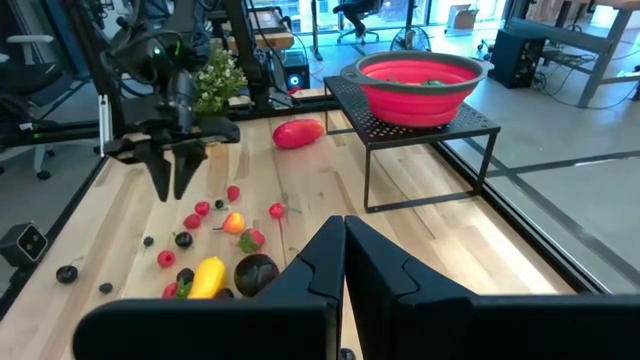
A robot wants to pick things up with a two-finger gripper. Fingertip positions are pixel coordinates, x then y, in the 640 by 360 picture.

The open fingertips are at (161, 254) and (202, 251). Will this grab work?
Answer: No

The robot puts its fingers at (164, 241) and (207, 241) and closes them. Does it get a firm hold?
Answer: Yes

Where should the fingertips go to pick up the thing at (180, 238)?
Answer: [[169, 249], [199, 237]]

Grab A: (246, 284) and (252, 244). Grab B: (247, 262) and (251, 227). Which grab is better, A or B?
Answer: B

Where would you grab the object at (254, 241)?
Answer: [[231, 245], [270, 247]]

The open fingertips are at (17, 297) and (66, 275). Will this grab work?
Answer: No

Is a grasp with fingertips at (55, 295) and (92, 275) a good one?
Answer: No

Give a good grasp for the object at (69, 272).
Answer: [[51, 288], [86, 267]]

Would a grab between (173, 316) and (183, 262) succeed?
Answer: Yes

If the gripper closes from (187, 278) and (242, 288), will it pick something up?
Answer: No

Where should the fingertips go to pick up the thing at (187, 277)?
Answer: [[176, 308], [225, 263]]

